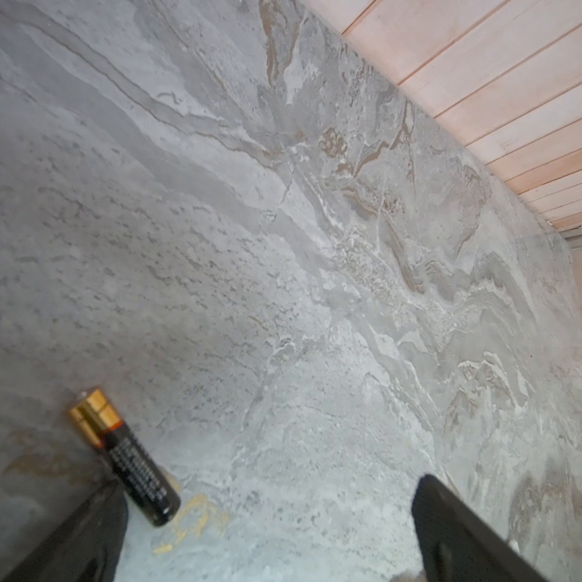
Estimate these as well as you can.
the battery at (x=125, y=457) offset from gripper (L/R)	0.040m to the left
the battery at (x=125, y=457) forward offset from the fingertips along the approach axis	0.006m
